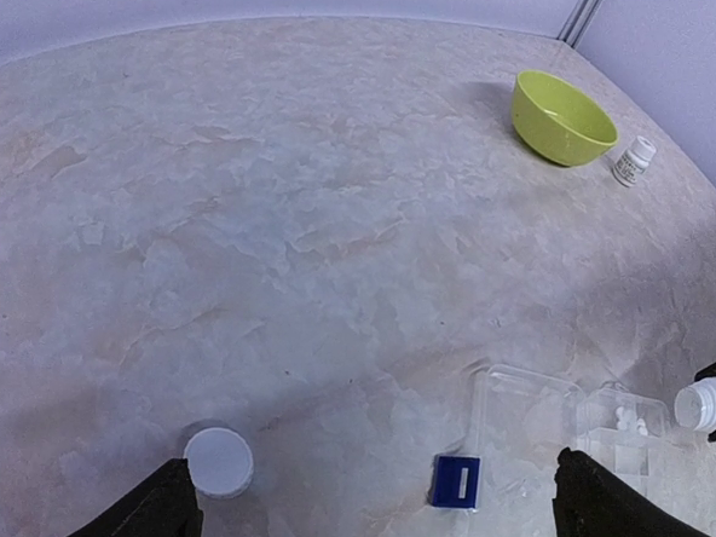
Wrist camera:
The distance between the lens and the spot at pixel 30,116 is 25.7 centimeters.
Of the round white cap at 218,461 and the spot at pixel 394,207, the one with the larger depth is the spot at pixel 394,207.
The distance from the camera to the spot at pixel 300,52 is 37.9 centimeters.
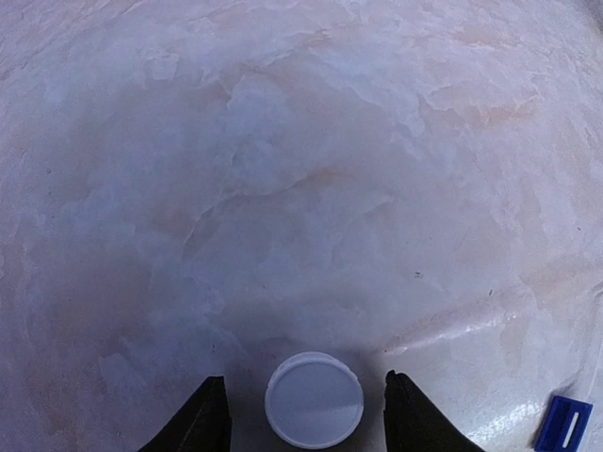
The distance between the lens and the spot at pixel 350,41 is 14.0 centimeters.
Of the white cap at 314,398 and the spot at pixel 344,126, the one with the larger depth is the spot at pixel 344,126.
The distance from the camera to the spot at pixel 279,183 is 11.8 centimeters.
